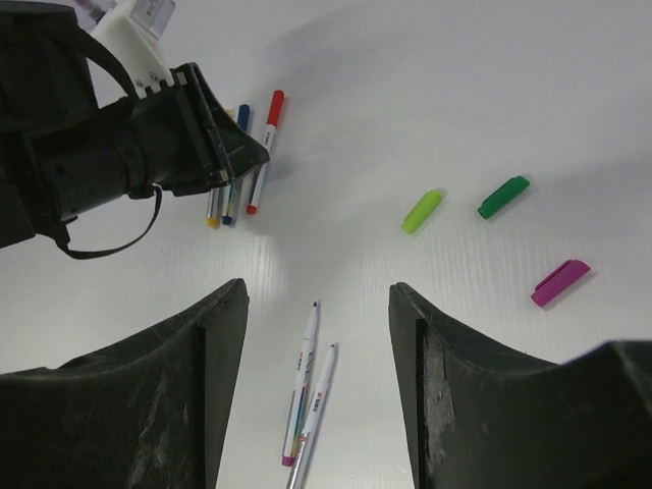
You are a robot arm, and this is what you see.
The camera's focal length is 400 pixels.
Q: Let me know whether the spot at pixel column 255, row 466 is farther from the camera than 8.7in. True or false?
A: True
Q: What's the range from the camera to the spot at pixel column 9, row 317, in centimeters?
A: 52.7
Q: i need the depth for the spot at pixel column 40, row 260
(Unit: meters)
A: 0.536
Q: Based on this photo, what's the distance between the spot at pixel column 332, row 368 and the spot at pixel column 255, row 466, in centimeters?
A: 10.6
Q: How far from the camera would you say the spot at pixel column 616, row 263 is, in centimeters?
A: 27.3
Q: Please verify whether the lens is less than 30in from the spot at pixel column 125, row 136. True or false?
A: True
